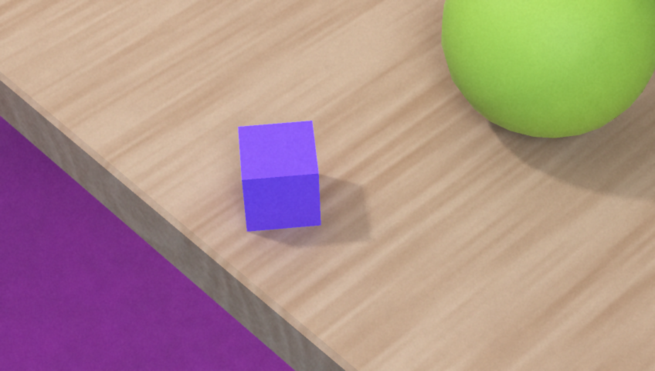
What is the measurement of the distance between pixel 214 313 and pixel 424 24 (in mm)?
1010

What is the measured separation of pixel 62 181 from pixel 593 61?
4.221 feet

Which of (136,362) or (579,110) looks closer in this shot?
(579,110)

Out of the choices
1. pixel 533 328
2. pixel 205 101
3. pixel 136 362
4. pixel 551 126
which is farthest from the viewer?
pixel 136 362

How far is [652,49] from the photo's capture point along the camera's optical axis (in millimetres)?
506

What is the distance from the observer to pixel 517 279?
0.494 metres

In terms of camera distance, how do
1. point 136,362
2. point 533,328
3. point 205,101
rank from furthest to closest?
1. point 136,362
2. point 205,101
3. point 533,328

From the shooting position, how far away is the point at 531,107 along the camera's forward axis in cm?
50.3

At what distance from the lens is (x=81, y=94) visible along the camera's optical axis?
56.5 cm

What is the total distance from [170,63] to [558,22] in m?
0.168

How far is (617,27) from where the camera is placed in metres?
0.491

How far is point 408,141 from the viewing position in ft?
1.779

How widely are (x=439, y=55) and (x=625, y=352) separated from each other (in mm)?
159

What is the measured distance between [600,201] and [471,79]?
0.065 meters

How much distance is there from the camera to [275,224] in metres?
0.511

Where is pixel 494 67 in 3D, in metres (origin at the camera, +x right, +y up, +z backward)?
(0.059, 0.041, -0.500)

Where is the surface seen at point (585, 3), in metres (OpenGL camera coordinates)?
(0.089, 0.062, -0.489)

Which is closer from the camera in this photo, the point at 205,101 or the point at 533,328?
the point at 533,328

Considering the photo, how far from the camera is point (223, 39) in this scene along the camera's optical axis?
1.924 feet

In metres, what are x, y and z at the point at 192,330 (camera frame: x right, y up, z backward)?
(-0.146, -0.157, -1.549)

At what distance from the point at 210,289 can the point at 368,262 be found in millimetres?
63

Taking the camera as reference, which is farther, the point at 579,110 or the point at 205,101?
the point at 205,101

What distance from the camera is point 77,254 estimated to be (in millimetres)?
1628
